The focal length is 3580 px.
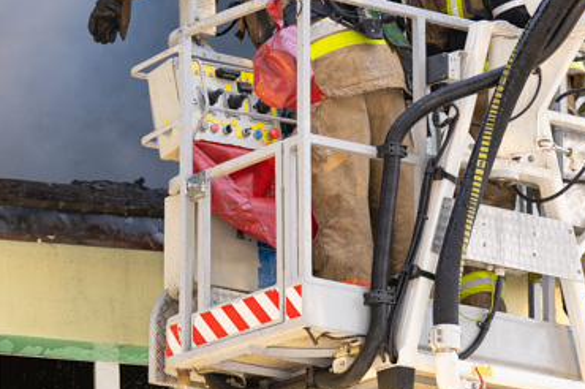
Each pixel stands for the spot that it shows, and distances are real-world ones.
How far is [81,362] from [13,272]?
1.21 m

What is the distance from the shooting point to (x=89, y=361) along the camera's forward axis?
17.1 metres

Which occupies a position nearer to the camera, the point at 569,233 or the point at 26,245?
the point at 569,233

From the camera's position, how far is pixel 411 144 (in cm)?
1370

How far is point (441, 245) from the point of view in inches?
499

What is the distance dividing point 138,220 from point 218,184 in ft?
9.86

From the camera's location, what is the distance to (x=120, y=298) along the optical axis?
16552 mm

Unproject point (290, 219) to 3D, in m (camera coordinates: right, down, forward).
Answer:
(-0.01, 0.09, 12.69)

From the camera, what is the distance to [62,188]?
646 inches

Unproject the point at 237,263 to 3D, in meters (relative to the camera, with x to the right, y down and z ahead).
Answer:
(-0.21, 0.27, 14.06)

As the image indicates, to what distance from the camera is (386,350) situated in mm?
12464

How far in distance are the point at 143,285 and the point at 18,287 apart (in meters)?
0.82

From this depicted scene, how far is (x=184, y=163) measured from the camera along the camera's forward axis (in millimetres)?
13661

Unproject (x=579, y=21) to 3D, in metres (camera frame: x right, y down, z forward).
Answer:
(1.02, -0.61, 12.66)

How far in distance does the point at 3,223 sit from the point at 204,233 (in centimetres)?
288

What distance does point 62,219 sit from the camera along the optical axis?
646 inches

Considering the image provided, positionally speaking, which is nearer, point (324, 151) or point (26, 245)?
point (324, 151)

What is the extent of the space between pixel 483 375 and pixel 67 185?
13.7ft

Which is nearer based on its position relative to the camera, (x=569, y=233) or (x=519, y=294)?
(x=569, y=233)

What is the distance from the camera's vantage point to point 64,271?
1634cm

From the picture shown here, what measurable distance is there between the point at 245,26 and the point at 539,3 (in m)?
2.61
